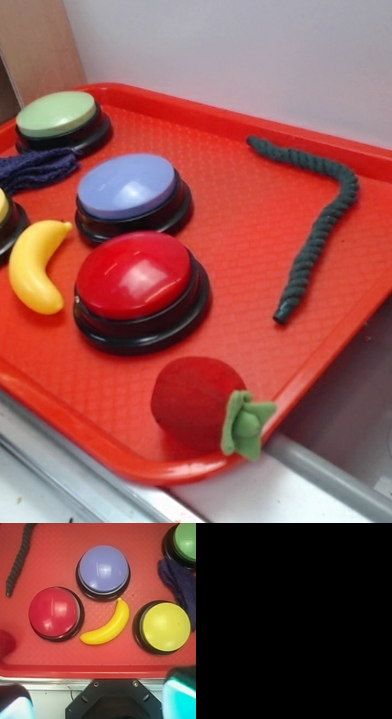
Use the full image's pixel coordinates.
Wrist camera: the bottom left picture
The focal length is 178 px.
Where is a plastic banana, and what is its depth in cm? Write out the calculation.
Pixel: (107, 626)
Edges: (90, 645), (128, 606)
Size in pixels = √((128 - 90)² + (645 - 606)²) = 54 px
Physical size ≈ 8.1 cm
Depth = focal length · physical size / size in pixels = 178 · 8.1 / 54 = 26.7 cm
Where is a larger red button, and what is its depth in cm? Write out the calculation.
Pixel: (54, 611)
Edges: (44, 590), (68, 638)
Size in pixels = √((68 - 44)² + (638 - 590)²) = 54 px
Physical size ≈ 7.7 cm
Depth = focal length · physical size / size in pixels = 178 · 7.7 / 54 = 25.4 cm
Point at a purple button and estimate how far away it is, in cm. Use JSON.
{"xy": [103, 569], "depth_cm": 25.1}
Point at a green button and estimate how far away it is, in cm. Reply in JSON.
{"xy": [195, 540], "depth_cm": 25.8}
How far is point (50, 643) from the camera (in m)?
0.28
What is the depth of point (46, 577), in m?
0.28
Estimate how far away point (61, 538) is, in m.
0.29
